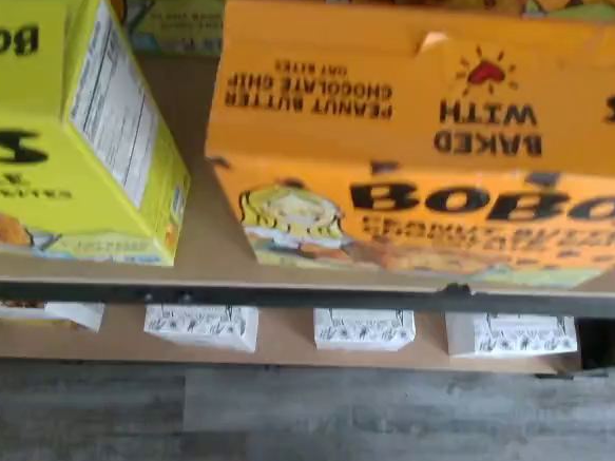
> Give me the depth of the spot at (503, 266).
27.0 cm
> Could you estimate how far the green box located at (65, 129) is from the camera?
18.2 cm
> Which has the larger distance to the camera, the spot at (612, 281) or the spot at (106, 426)?
The spot at (106, 426)
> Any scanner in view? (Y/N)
N
